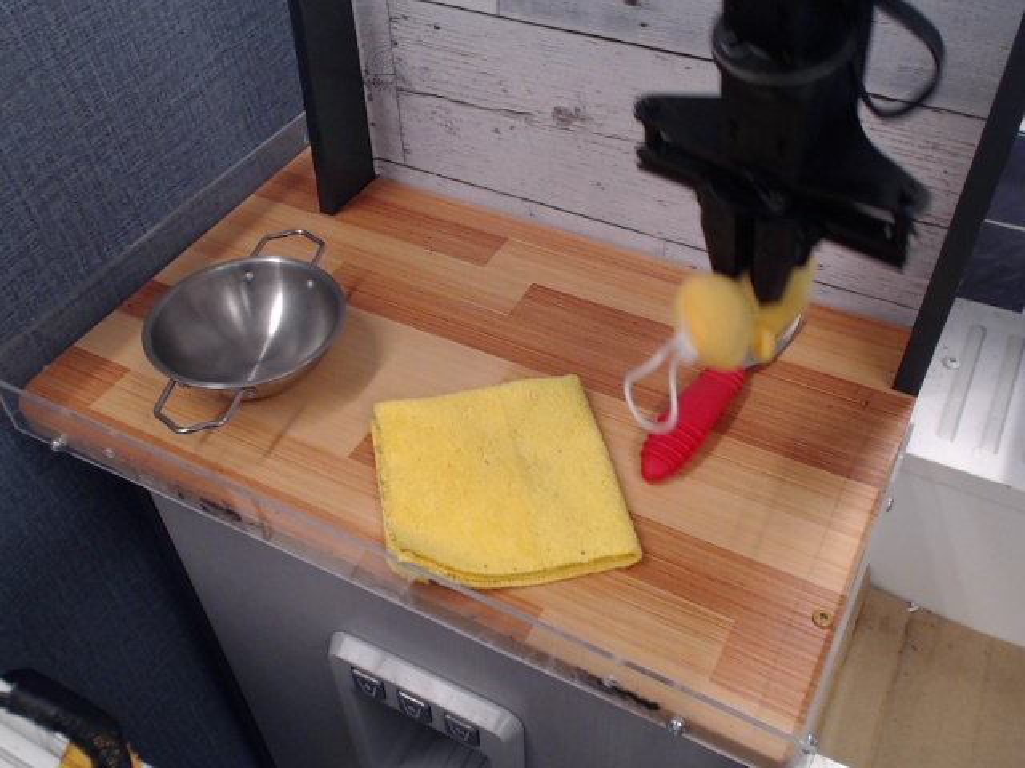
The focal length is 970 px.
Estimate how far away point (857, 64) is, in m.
0.31
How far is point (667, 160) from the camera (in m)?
0.35
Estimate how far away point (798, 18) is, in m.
0.26
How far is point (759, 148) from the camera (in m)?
0.31
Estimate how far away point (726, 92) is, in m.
0.30
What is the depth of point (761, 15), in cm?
26.9
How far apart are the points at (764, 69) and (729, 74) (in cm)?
1.0
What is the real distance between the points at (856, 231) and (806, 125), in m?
0.05
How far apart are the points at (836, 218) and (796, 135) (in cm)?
4.1
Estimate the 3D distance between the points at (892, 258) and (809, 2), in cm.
9.8
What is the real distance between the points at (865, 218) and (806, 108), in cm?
5.3
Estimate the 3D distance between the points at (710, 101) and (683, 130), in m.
0.02
